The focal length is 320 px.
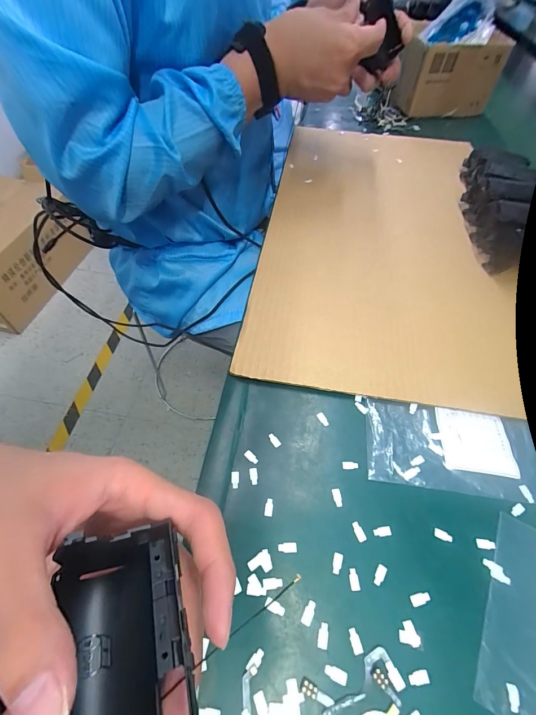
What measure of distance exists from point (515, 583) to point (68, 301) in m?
1.337

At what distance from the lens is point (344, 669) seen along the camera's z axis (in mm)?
164

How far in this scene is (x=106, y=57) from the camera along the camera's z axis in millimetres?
282

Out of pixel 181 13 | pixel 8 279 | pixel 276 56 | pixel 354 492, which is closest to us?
pixel 354 492

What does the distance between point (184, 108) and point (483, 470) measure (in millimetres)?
421

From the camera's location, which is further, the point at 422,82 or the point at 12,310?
the point at 12,310

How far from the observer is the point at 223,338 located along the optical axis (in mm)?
542

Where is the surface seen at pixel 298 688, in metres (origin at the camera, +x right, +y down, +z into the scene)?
(0.015, 0.166, 0.159)

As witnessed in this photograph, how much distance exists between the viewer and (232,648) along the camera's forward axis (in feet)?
0.548

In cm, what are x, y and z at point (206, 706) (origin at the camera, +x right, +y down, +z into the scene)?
(-3.0, 17.0, 15.5)

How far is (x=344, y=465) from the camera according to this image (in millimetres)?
225

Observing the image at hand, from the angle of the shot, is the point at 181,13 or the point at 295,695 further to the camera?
the point at 181,13

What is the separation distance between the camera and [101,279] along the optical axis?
1248mm

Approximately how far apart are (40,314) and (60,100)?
1.066 meters

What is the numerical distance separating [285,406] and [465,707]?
18.4cm

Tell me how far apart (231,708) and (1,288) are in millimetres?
1225

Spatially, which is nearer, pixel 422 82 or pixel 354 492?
pixel 354 492

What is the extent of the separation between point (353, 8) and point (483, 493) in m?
0.531

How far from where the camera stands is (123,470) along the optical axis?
0.496 ft

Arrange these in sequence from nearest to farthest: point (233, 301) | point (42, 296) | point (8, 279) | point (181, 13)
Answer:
point (181, 13) → point (233, 301) → point (8, 279) → point (42, 296)

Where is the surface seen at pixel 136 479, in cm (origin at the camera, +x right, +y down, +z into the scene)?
(-6.2, 5.7, 14.9)

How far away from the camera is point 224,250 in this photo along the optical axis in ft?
1.732

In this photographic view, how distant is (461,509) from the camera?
0.210m
